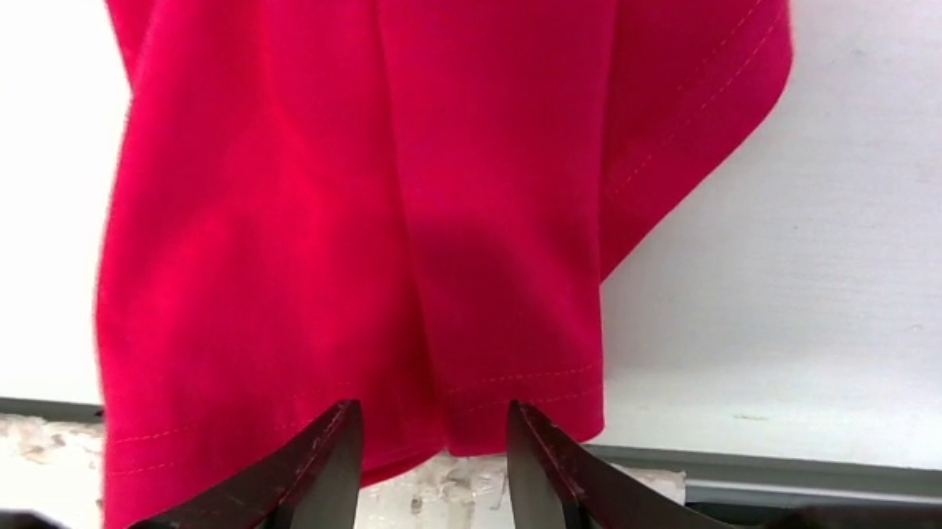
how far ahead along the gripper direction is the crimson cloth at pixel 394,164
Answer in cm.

3.3 centimeters in the pointing direction.

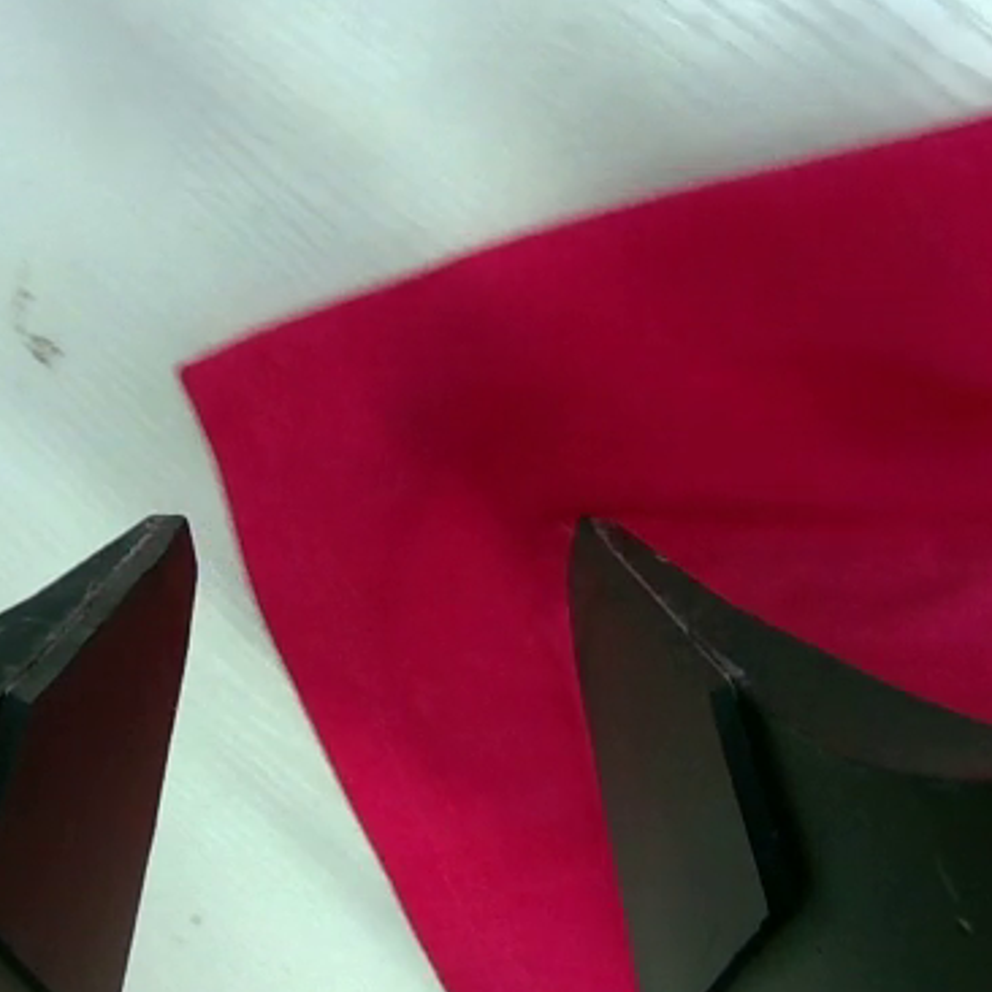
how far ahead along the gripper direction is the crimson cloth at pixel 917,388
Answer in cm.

2.6 centimeters in the pointing direction.

